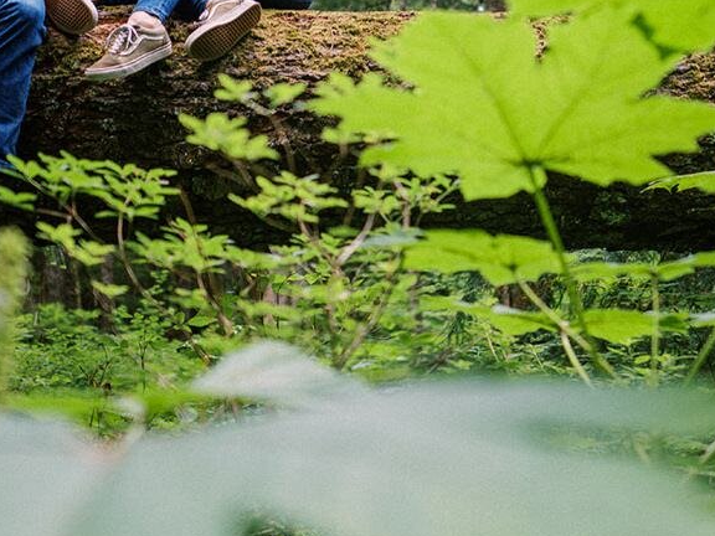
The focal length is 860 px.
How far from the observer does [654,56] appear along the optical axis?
2.21 ft

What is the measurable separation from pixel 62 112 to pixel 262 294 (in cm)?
97

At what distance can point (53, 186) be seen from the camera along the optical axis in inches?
86.1

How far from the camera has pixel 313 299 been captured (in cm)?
222

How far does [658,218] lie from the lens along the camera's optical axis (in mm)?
2972

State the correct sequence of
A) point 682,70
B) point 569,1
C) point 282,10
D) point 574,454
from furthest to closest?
point 282,10
point 682,70
point 569,1
point 574,454

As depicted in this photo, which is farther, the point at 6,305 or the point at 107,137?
the point at 107,137

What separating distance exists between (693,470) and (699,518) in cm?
31

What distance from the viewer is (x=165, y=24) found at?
3069 millimetres

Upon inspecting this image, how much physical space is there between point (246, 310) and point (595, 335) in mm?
1446

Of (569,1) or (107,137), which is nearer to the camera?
(569,1)

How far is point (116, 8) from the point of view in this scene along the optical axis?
3455 mm

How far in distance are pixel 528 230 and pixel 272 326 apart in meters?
1.23

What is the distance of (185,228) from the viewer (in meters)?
2.17

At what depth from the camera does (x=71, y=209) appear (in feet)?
7.06

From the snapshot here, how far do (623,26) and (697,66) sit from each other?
2.53 meters

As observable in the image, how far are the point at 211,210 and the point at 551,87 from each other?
257cm

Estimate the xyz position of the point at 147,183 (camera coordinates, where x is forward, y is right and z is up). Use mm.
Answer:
(2218, -547, 228)

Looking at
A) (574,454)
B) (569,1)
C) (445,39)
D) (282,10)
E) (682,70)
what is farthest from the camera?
(282,10)

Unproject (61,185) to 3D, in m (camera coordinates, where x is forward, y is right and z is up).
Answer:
(2.85, -0.99, 0.28)

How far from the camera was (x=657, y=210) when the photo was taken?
9.65 feet

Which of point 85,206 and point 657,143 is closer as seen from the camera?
point 657,143

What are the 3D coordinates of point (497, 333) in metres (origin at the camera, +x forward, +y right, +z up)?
(2.90, 0.46, -0.20)
